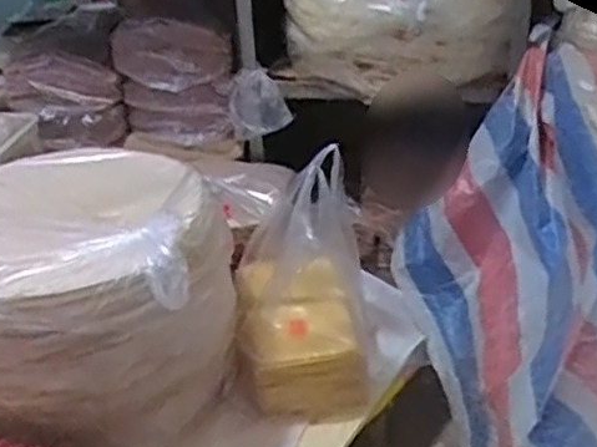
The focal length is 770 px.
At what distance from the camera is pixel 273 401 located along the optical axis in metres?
1.493

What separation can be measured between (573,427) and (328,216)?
584mm

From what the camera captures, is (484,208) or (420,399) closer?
(484,208)

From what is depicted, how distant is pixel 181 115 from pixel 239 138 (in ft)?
0.679

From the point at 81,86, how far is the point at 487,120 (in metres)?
1.039

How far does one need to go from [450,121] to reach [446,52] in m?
0.199

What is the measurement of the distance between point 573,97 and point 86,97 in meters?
1.222

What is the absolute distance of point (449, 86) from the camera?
1821 mm

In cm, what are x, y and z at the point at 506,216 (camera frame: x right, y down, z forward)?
(45.0, -1.7, 169.1)

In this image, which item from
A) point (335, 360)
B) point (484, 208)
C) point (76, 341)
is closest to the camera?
point (76, 341)

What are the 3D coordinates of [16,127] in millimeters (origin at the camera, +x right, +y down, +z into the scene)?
(-713, -243, 1912)

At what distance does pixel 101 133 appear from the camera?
6.817 ft

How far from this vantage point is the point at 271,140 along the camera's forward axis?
6.633 feet

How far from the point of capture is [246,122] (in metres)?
1.969

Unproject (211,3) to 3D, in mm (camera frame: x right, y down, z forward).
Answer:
(-218, -550, 1900)

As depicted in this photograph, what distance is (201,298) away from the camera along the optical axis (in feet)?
4.354

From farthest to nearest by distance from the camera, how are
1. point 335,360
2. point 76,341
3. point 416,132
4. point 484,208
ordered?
point 416,132, point 484,208, point 335,360, point 76,341

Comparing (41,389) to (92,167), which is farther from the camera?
(92,167)

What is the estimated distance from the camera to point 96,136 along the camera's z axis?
6.808ft

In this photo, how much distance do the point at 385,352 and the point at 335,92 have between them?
63.6 cm

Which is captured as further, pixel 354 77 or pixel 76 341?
pixel 354 77

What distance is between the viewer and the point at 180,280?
46.97 inches

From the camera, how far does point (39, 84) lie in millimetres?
2068
